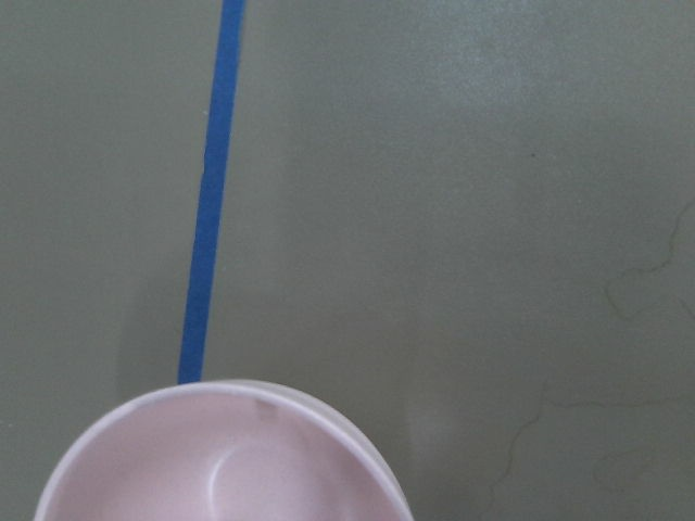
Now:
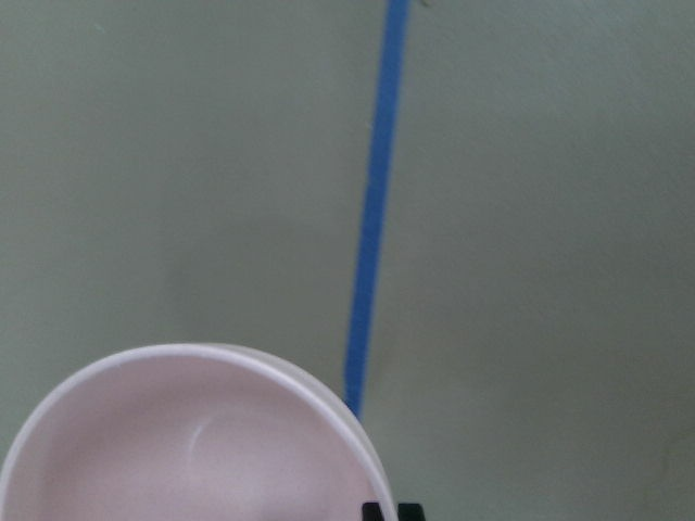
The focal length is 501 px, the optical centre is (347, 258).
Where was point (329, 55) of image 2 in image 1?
[162, 37]
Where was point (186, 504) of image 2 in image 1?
out of view
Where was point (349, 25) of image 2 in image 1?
[183, 6]
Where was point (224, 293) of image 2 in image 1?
[50, 296]
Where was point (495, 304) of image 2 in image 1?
[336, 300]
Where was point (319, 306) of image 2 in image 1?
[153, 307]
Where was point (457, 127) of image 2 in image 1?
[294, 114]
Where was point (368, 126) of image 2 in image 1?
[203, 112]
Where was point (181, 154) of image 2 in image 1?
[4, 142]
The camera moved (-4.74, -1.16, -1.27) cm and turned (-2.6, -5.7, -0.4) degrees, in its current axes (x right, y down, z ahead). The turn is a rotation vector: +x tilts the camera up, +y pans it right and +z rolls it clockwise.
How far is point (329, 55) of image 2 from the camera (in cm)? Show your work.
Same point in image 1: (162, 37)
Lens distortion: small
With the camera's turn undone = (162, 37) rotated by (2.6, 5.7, 0.4) degrees = (215, 16)
Disparity in x = 215 - 329 = -114 px
Pixels from centre = 215 - 347 = -132 px
Depth = (focal length · move right - pixels from centre · move ahead) / disparity = (501 · (-4.74) - (-132) · (-1.27)) / (-114) = (-2374.74 - 167.64) / (-114) = -2542.38 / (-114) = 22.3 cm
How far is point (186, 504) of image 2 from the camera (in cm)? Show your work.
Same point in image 1: out of view, so can't triangulate
Depth ≈ 19.6 cm
